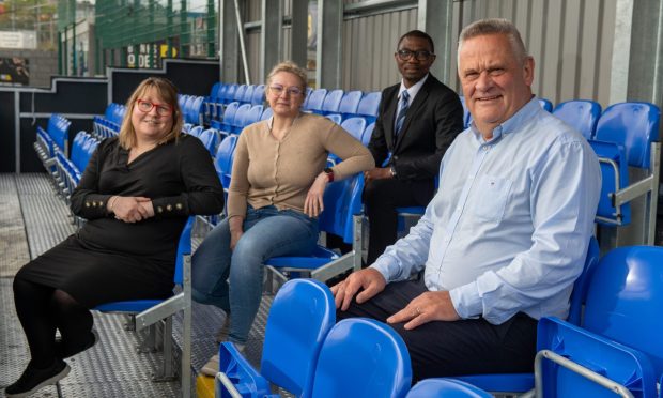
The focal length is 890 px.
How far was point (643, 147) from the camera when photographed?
409 cm

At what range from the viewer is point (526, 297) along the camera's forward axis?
2.13 meters

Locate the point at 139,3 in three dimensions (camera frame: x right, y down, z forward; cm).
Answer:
(-371, -377, 1714)

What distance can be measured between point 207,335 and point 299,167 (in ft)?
2.90

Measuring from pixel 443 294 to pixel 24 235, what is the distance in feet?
16.8

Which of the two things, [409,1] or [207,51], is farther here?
[207,51]

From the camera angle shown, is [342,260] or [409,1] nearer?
[342,260]

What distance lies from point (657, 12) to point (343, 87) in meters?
6.34

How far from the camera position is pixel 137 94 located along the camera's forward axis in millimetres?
3473

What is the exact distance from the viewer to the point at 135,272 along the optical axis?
3.23 metres

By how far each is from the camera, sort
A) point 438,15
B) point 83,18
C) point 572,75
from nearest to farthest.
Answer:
point 572,75 < point 438,15 < point 83,18

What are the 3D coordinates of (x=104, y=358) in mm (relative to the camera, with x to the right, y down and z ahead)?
(-975, 686, 3807)

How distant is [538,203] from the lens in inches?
85.3

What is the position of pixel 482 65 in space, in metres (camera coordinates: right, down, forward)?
(0.40, -0.35, 2.33)

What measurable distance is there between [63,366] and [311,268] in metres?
1.04

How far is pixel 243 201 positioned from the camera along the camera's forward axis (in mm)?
3844

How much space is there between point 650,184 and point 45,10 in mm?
17188

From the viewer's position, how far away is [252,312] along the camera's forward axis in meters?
3.41

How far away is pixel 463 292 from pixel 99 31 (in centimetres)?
1749

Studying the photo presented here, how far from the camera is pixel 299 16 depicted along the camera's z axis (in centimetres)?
1220

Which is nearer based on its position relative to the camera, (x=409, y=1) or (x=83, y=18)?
(x=409, y=1)

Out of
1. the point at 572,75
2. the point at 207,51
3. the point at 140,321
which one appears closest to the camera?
the point at 140,321

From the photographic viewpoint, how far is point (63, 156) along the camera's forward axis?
24.6ft
